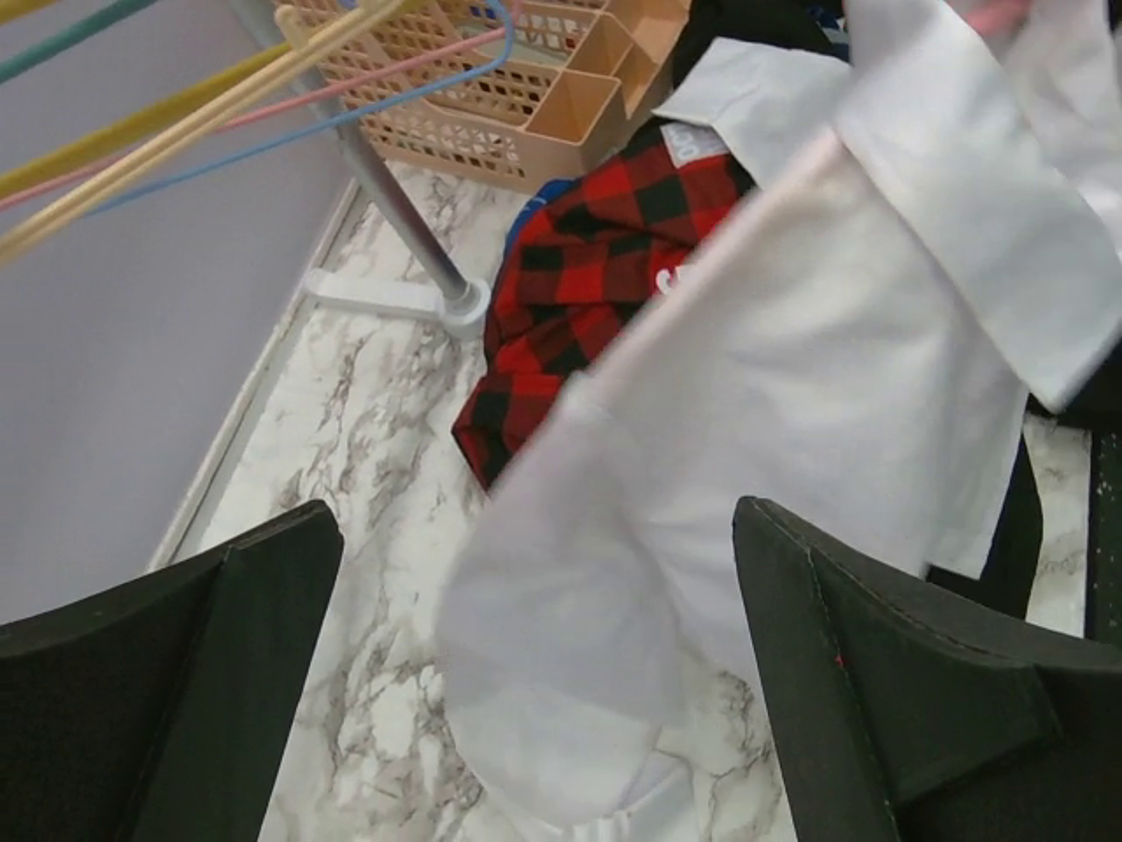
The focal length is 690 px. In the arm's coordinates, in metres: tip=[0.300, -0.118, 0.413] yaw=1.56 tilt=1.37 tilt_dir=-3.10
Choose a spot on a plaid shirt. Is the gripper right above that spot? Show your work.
Plaid shirt: pixel (582, 267)
Where the gripper would land: (694, 706)
Offset right in the picture ≈ -0.045 m
Offset up in the picture ≈ 0.300 m
Picture right, in the arm's axes = (cos(yaw), sin(yaw)) = (cos(1.56), sin(1.56)) = (0.011, 1.000)
Picture up, in the arm's axes = (-sin(yaw), cos(yaw)) = (-1.000, 0.011)
Move = offset right × picture right + offset up × picture up = -0.045 × (0.011, 1.000) + 0.300 × (-1.000, 0.011) = (-0.300, -0.042) m
Target = tip + move = (0.300, -0.118) + (-0.300, -0.042) = (0.000, -0.160) m
Distance to move = √((-0.300)² + (-0.042)²) = 0.303 m
Lined up (within 0.02 m)? 0.303 ≥ 0.02, so no
